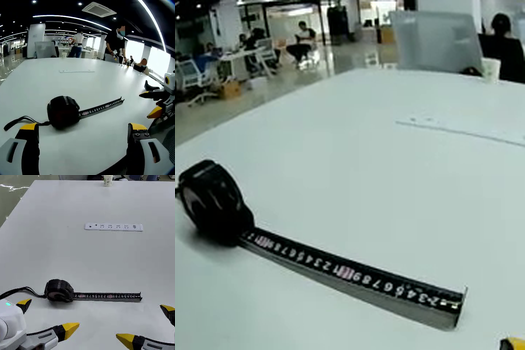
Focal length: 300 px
| the blade located at <354, 277> to the point at <291, 35> dist (centimeters) | 570.1 |
| depth order the point at <320, 342> vs the point at <486, 11> - farther | point at <486, 11> |
| the point at <438, 191> range from camera (centimeters) | 35.9 |
| depth reading for the point at <358, 321> (centimeters) | 21.2 |
| estimated depth of the blade located at <354, 277> (centimeters) | 24.0 |
| range to the point at <461, 113> (centimeters) | 61.2 |
| estimated 3D distance, the point at <486, 11> to the point at <461, 113> (centimeters) | 601.0 |
